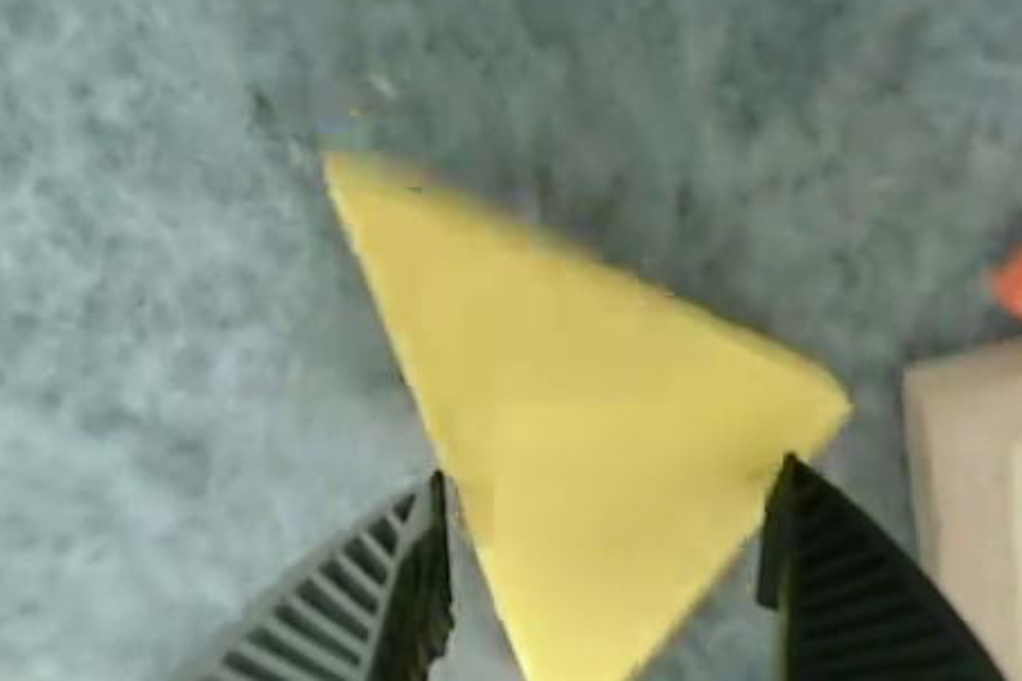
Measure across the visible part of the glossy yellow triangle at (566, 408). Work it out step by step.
True size ~ 4.4 cm
Edge pixels: (440, 458), (755, 334)
Apparent size = sqrt((755 - 440)**2 + (458 - 334)**2) = 339 px
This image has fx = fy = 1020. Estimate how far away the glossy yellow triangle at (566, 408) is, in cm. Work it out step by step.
Depth = focal length * true size / apparent size = 1020 * 4.4 / 339 = 13.2 cm
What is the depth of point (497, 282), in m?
0.125
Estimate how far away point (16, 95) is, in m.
0.119
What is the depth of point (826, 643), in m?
0.095
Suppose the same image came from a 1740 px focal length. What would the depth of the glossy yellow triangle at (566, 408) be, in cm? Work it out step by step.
Depth = focal length * true size / apparent size = 1740 * 4.4 / 339 = 22.6 cm
